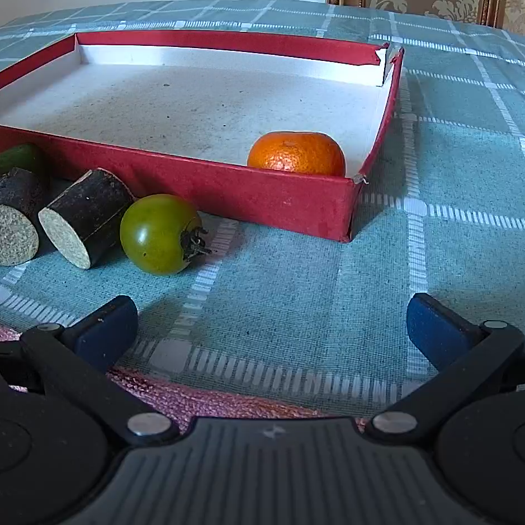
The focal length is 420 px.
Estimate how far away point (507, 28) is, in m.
0.87
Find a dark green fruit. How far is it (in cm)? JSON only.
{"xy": [26, 157], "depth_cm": 19.8}
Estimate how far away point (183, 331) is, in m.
0.15
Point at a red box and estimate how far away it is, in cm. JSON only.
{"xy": [154, 107], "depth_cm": 29.6}
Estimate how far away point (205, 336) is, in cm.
14.7
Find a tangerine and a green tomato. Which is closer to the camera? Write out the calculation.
Tangerine: at (306, 152), depth ≈ 18.1 cm
Green tomato: at (160, 230), depth ≈ 15.8 cm
Compare the depths: 15.8 < 18.1
Answer: green tomato
